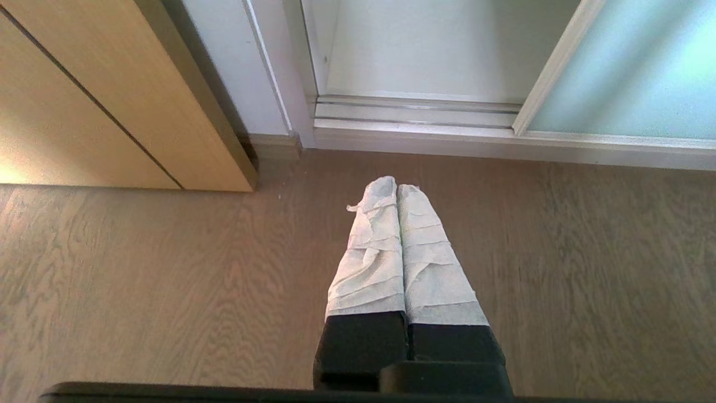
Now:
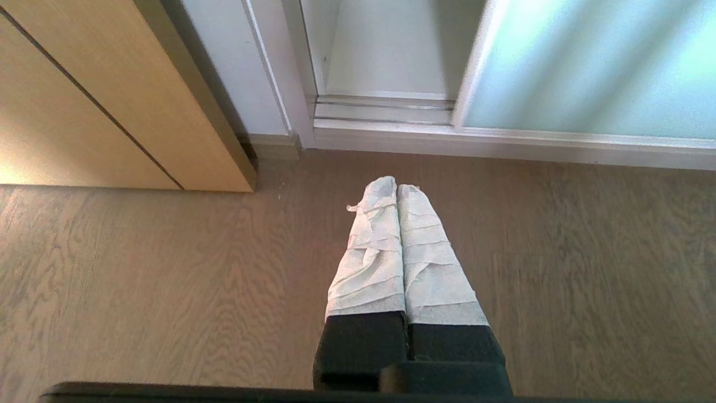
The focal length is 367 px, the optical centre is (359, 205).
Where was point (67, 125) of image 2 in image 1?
[67, 125]
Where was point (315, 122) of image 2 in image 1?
[316, 122]
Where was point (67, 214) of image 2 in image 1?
[67, 214]
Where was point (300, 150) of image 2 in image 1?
[300, 150]
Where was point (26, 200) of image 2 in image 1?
[26, 199]
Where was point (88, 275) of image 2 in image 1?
[88, 275]
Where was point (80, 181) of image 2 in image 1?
[81, 181]
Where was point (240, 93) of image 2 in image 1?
[240, 93]
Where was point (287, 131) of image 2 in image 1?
[288, 131]
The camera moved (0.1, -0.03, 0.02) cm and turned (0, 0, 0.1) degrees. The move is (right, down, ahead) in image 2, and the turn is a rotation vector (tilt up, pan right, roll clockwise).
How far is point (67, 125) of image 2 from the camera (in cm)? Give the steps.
Same point in image 1: (67, 125)
Lens distortion: small
With the camera's turn undone = (67, 125) rotated by (0, 0, -0.1) degrees = (67, 126)
Shift in y = 126 - 125 = 1 px, too small to triangulate
Depth by eye: about 58.8 cm
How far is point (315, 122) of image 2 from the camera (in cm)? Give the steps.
Same point in image 1: (316, 122)
Lens distortion: small
With the camera's turn undone = (316, 122) rotated by (0, 0, -0.1) degrees = (316, 122)
Shift in x = 316 - 315 = 1 px, too small to triangulate
Depth by eye: about 81.6 cm
